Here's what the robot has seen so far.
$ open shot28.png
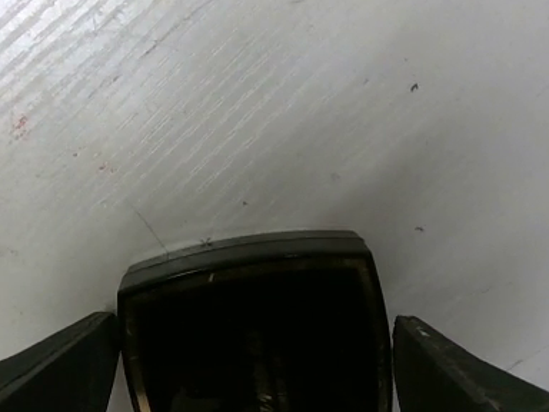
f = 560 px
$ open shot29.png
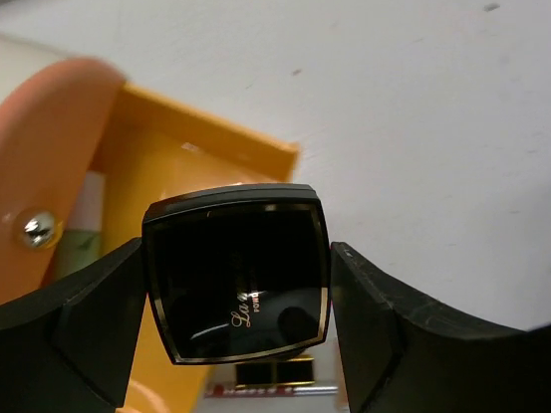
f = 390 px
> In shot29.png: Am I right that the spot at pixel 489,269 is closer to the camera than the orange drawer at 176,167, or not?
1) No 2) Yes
1
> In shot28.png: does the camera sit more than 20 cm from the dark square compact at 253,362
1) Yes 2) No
2
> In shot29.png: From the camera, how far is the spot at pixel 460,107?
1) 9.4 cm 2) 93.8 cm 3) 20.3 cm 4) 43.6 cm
4
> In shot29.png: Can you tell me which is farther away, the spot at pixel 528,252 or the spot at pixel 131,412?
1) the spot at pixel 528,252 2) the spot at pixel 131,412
1
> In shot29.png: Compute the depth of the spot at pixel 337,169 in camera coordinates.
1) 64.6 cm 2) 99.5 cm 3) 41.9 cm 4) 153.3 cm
3
